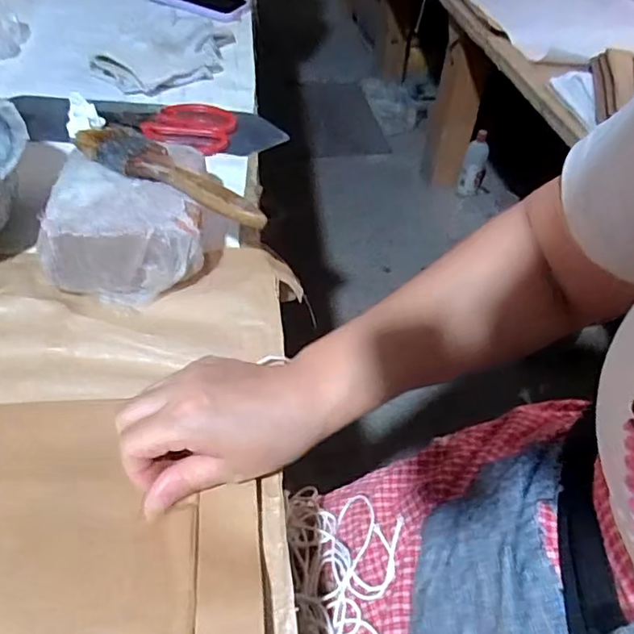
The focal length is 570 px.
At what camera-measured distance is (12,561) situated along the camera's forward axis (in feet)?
0.95

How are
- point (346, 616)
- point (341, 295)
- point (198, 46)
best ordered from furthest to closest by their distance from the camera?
point (341, 295), point (198, 46), point (346, 616)

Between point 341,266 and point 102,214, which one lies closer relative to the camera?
point 102,214

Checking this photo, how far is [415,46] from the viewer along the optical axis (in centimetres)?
220.2

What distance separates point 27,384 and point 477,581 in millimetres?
308

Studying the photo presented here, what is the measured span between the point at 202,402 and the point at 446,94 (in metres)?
1.42

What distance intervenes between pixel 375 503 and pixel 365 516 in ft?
0.04

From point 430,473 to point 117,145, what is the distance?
0.36m

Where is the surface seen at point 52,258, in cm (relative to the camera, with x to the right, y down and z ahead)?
(-19.5, -4.3, 41.8)

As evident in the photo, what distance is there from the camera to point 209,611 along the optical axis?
0.916ft

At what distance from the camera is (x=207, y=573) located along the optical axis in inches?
11.54

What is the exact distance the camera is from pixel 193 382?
0.31m

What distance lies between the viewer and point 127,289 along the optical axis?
1.423ft

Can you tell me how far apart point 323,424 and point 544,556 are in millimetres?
128

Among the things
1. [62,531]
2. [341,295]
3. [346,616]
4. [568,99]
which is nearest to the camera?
[62,531]

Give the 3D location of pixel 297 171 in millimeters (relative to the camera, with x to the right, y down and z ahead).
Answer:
(-63, -465, 1816)

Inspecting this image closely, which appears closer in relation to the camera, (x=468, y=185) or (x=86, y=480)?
(x=86, y=480)

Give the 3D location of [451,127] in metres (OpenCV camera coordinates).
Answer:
(0.367, -0.517, 1.556)

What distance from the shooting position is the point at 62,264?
0.42 meters

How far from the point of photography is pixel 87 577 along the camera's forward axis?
28.7cm

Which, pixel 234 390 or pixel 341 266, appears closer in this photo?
pixel 234 390

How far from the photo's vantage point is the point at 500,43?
118.0 cm

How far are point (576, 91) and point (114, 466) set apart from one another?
1.07m
